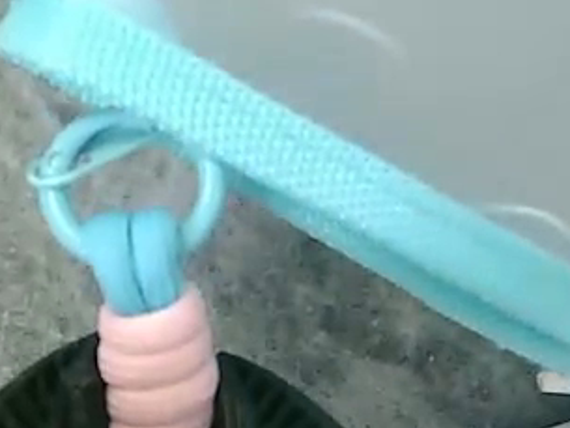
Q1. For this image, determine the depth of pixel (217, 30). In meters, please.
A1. Looks like 0.138 m.

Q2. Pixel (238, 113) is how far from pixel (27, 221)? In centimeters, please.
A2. That's roughly 7.5 cm.

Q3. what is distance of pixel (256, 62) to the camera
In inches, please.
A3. The depth is 5.5 in.

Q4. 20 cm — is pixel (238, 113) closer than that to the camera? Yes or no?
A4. yes

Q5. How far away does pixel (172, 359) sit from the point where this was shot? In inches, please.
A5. About 4.2 in from the camera.

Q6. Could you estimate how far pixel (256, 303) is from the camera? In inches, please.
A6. About 6.6 in from the camera.

